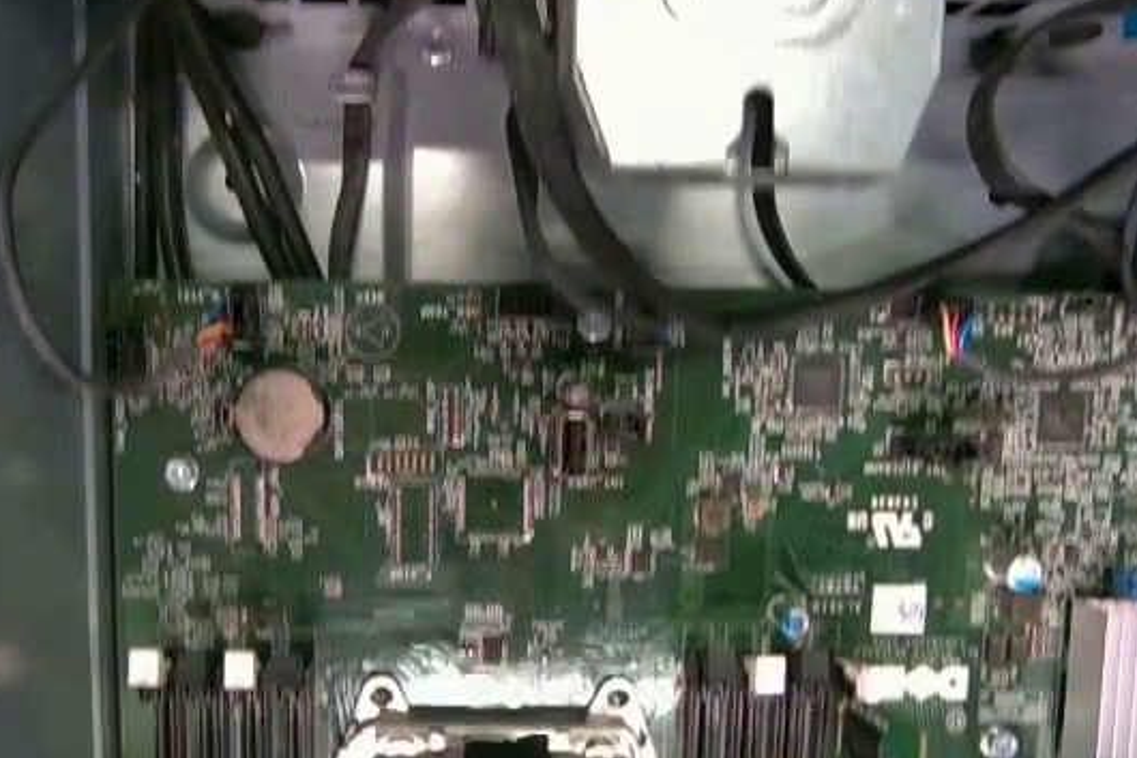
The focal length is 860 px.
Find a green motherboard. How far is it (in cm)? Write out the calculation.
Pixel: (372, 479)
Edges: (119, 599), (1065, 613)
Apparent size = sqrt((1065 - 119)^2 + (613 - 599)^2) = 946 px
True size ≈ 22.4 cm
Distance = focal length * true size / apparent size = 860 * 22.4 / 946 = 20.4 cm
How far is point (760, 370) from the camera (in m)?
0.195
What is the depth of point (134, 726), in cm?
20.0
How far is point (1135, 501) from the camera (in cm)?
19.8
